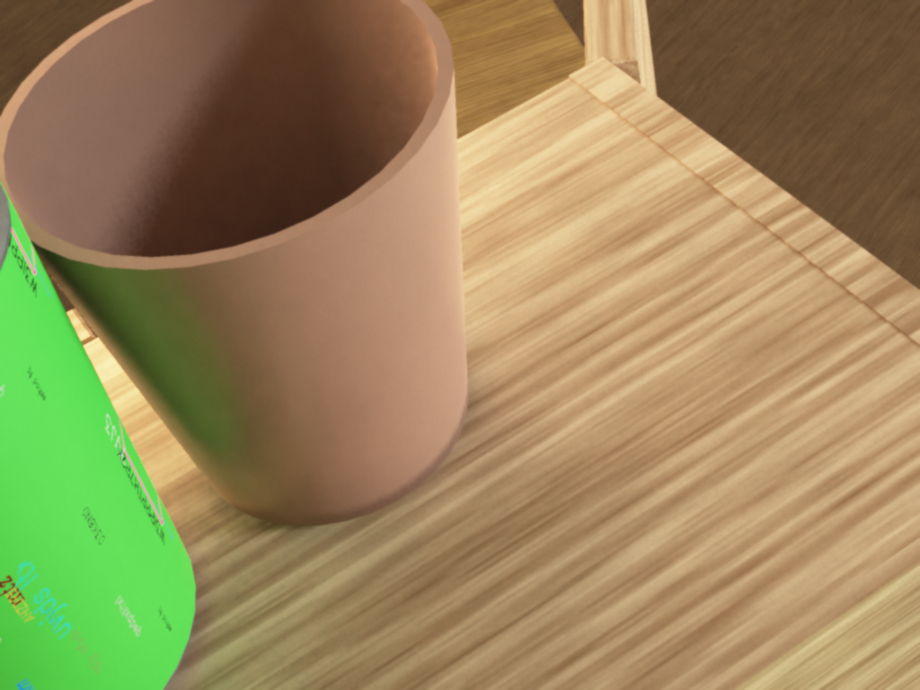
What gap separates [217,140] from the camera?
35.4 centimetres

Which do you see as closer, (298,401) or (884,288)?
(298,401)

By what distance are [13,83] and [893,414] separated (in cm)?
256.8

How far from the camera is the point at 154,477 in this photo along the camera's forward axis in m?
0.365

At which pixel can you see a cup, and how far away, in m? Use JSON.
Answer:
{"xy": [240, 151], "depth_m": 0.356}

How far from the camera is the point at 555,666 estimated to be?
31.2 centimetres

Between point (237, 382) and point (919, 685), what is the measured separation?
0.520ft

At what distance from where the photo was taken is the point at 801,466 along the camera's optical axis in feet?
1.097

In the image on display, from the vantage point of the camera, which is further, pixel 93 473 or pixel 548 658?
pixel 548 658

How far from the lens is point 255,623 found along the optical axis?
1.090 feet

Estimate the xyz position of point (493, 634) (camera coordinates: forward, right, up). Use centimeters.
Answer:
(32.0, 0.7, -5.6)

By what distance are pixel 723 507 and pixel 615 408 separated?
0.036m

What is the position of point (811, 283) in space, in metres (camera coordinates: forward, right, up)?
(0.369, 0.079, 0.014)

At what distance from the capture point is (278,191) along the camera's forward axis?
36.4 cm

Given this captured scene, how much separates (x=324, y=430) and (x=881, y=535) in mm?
110

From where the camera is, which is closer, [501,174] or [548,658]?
[548,658]

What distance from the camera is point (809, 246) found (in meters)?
0.376

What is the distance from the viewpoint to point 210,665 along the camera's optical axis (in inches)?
12.87
